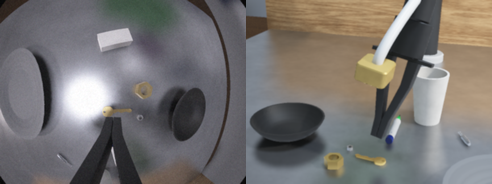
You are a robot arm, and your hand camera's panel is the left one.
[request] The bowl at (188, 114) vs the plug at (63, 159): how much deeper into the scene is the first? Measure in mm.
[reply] 57 mm
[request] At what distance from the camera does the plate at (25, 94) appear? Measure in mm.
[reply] 112 mm
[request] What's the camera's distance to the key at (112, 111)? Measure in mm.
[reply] 152 mm
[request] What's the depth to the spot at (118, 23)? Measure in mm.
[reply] 144 mm
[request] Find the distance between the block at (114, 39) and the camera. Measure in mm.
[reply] 126 mm
